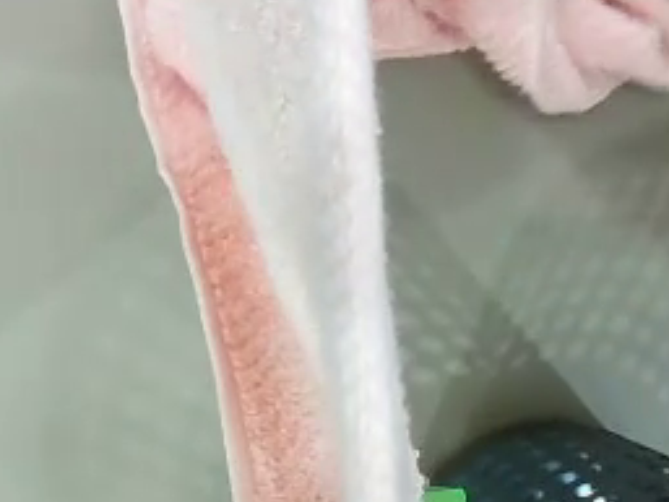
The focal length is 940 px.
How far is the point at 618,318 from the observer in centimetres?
56.6

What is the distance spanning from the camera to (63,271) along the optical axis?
47.6cm

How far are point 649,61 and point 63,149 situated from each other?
0.318 metres

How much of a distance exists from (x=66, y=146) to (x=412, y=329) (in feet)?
0.707

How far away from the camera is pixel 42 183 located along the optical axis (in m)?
0.465

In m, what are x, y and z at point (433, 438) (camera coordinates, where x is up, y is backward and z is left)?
(-0.110, -0.546, -0.058)

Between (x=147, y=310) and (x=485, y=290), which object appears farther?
(x=485, y=290)

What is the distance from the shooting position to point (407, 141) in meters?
0.512

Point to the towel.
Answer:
(298, 191)

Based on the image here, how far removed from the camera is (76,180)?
470 mm

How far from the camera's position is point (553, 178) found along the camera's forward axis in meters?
0.538

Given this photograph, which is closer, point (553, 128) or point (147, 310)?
point (147, 310)

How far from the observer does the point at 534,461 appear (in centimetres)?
50.3

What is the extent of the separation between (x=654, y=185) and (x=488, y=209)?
0.114 m

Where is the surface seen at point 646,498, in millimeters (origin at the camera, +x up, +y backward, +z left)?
(-114, -409, -144)

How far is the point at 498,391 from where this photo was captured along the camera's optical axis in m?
0.553

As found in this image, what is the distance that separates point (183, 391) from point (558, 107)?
258mm
